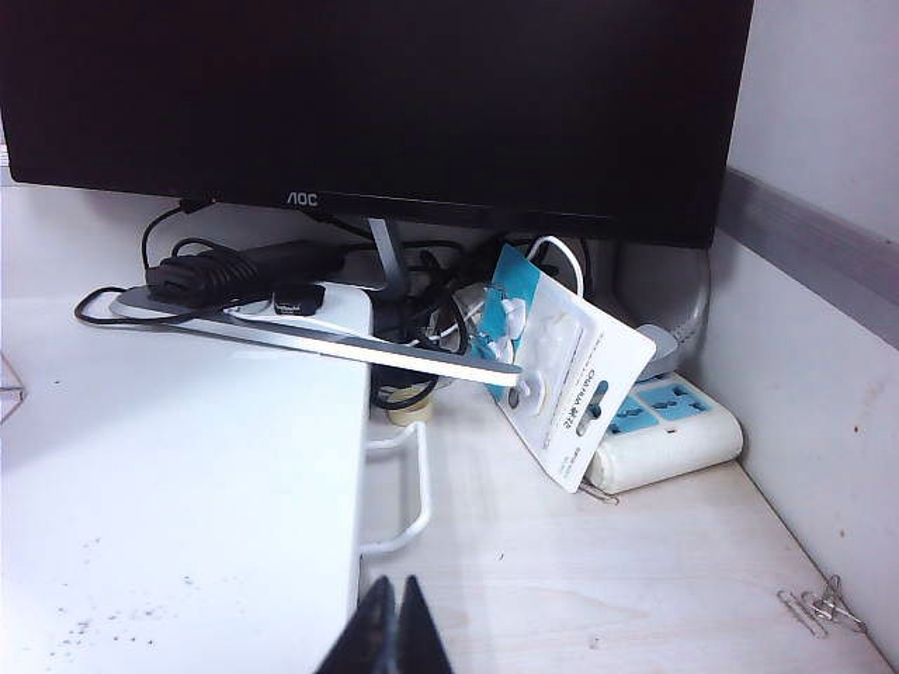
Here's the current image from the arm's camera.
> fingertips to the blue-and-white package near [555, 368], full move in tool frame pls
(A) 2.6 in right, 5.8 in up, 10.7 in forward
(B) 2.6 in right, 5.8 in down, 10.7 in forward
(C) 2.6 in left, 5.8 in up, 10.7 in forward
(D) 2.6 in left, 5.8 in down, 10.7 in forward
B
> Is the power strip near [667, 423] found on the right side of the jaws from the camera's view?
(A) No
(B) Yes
B
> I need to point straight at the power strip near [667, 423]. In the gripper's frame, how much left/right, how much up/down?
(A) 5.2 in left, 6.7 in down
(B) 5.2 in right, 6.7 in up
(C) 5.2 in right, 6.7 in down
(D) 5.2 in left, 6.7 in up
C
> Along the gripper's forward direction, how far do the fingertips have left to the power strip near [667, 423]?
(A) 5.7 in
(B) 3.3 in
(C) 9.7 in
C
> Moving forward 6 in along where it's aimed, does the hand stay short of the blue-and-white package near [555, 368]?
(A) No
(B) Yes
B
